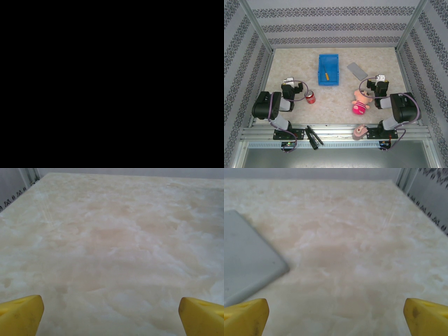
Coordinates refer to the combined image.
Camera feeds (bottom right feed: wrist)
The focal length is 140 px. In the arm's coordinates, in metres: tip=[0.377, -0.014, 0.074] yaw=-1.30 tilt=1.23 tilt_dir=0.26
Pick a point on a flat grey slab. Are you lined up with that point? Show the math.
Flat grey slab: at (248, 259)
Going straight down, the gripper lands at: (333, 332)
Gap right in the image ≈ -0.109 m
Gap up in the image ≈ 0.076 m
Image right, in the arm's axes = (cos(yaw), sin(yaw)) = (cos(-1.30), sin(-1.30)) = (0.267, -0.964)
Image up, in the arm's axes = (-sin(yaw), cos(yaw)) = (0.964, 0.267)
Move = gap right · image right + gap up · image up = -0.109 · (0.267, -0.964) + 0.076 · (0.964, 0.267) = (0.044, 0.125) m
Goal = tip + move = (0.377, -0.014) + (0.044, 0.125) = (0.421, 0.111) m
Distance to move = √(0.044² + 0.125²) = 0.133 m
Lined up (within 0.02 m)? 0.133 ≥ 0.02, so no
